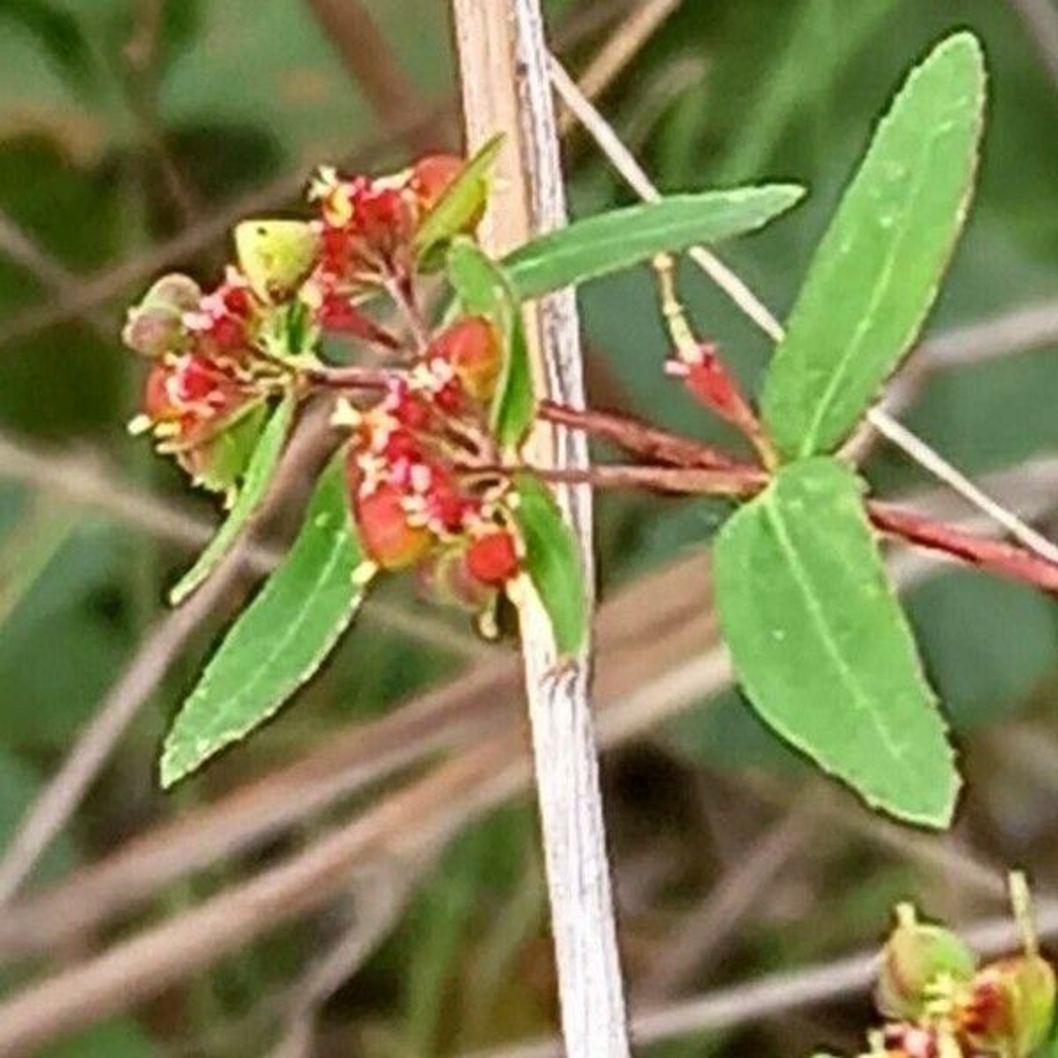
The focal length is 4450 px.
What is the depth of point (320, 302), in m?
0.111
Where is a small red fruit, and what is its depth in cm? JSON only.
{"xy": [471, 355], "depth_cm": 10.8}
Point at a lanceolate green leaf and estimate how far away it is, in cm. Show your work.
Location: (880, 256)
Edges: (792, 457), (976, 41)
Span in pixels = √((976 − 792)² + (457 − 41)²) = 455 px
Actual span ≈ 1.1 cm
Depth = focal length × actual span / span in pixels = 4450 × 1.1 / 455 = 10.8 cm
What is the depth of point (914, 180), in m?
0.110
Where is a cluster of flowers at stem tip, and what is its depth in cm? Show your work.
Location: (374, 392)
Edges: (237, 230), (515, 575)
Span in pixels = √((515 − 237)² + (575 − 230)²) = 443 px
Actual span ≈ 1.1 cm
Depth = focal length × actual span / span in pixels = 4450 × 1.1 / 443 = 11.0 cm
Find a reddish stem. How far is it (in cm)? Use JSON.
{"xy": [663, 478], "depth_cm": 10.8}
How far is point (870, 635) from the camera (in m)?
0.105
